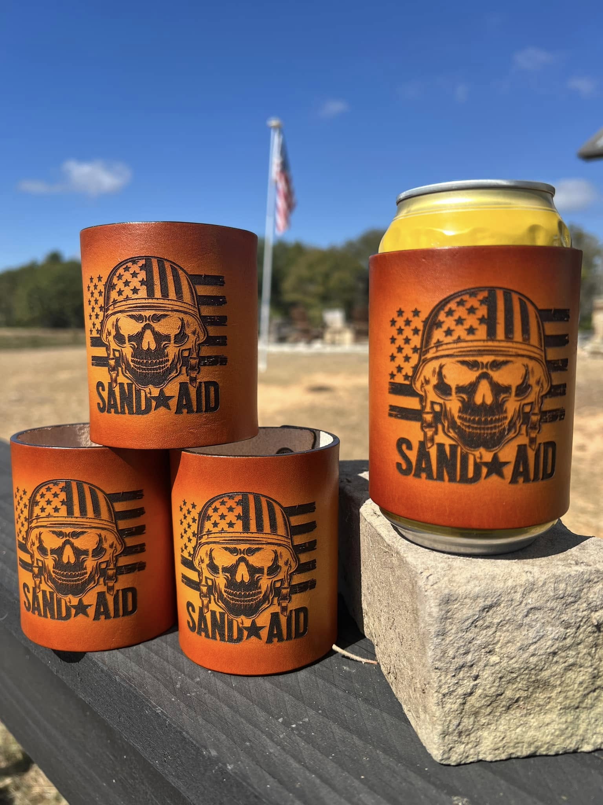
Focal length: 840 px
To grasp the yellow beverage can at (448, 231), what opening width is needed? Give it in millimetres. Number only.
67
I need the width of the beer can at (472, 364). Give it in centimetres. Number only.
7.0
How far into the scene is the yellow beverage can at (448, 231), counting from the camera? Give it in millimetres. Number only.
282
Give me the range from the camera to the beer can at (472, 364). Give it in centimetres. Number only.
28.1
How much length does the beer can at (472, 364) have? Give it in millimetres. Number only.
126
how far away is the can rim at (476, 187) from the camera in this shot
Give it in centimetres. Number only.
27.7
